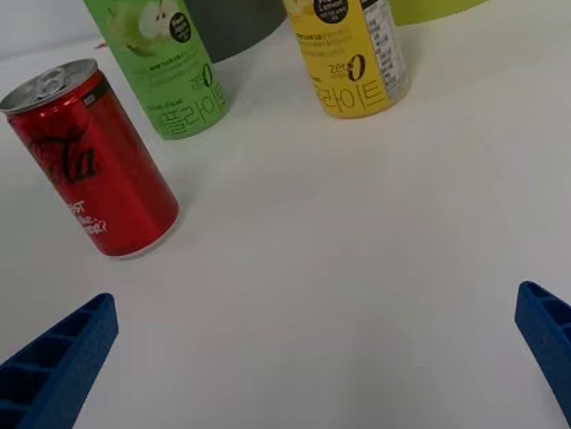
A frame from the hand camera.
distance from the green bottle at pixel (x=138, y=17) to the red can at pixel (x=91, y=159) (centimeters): 13.3
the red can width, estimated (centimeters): 5.2
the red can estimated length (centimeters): 11.0
